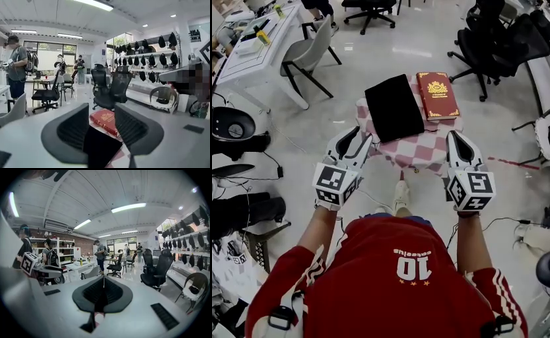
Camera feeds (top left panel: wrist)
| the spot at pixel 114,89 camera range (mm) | 1829 |
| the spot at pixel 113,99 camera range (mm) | 1660 |
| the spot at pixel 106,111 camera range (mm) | 727 |
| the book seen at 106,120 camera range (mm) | 609 |
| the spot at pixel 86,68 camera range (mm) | 4943 |
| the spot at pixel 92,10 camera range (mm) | 1834 |
